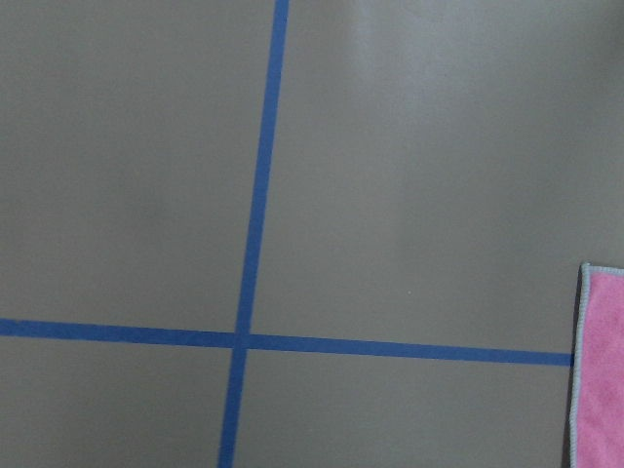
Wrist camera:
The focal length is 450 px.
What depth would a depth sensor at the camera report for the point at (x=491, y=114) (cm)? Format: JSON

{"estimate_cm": 38}

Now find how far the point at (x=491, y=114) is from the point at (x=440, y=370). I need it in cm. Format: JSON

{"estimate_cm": 21}

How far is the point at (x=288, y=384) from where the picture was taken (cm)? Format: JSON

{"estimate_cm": 32}

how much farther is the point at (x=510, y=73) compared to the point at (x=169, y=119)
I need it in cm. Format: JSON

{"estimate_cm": 8}

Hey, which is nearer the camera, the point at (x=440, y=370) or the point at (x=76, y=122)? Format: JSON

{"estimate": "point at (x=76, y=122)"}

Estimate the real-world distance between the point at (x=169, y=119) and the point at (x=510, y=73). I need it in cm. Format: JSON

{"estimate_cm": 28}

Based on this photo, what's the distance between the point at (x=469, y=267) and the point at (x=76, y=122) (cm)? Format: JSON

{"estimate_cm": 30}

